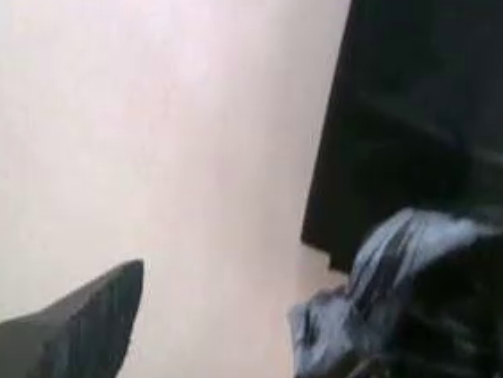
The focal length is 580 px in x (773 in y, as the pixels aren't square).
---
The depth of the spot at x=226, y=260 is 56.8 centimeters.
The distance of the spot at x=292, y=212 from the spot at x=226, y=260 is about 7.5 centimeters.
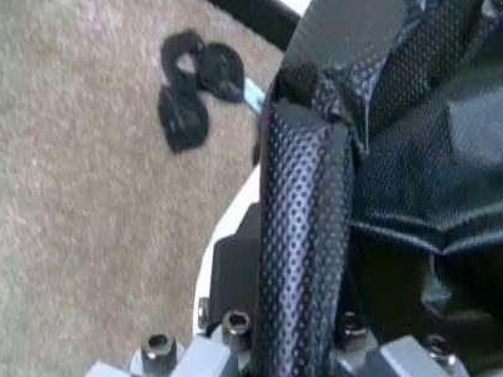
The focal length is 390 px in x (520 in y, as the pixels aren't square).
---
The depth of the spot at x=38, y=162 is 38.1 centimeters.
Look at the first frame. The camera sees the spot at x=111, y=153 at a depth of 54.0 centimeters.
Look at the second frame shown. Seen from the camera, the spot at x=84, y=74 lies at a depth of 41.8 centimeters.
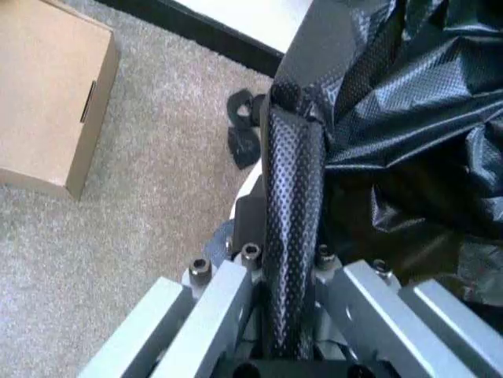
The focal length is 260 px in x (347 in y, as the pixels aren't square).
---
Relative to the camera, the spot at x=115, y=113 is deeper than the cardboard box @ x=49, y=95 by 7.8 centimeters.
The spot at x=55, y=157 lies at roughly 30.7 centimeters from the camera.
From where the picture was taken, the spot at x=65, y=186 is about 30.7 centimeters away.
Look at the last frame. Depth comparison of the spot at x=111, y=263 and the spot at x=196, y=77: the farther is the spot at x=196, y=77.
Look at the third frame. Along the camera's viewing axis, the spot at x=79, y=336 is 32.4 centimeters out.
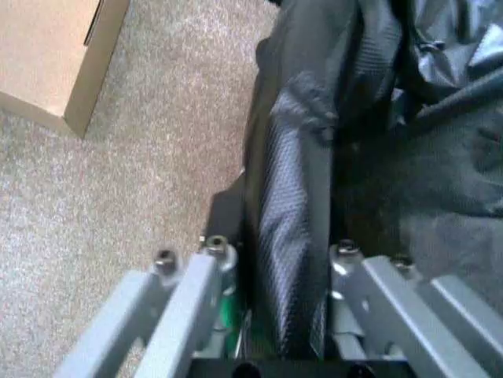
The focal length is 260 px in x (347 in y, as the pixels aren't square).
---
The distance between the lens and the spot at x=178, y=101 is 35.4 centimeters.
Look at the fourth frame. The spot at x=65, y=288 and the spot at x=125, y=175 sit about 11.6 centimeters from each other.
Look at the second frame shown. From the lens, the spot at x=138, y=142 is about 43.3 centimeters away.
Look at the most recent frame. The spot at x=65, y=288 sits 28.9 centimeters from the camera.
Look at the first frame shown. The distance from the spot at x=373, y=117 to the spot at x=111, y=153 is 23.5 centimeters.
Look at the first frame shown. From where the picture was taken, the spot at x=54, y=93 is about 52.7 centimeters away.
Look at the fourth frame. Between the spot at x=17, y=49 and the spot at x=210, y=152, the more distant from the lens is the spot at x=210, y=152.
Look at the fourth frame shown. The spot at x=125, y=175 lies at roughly 32.3 centimeters from the camera.
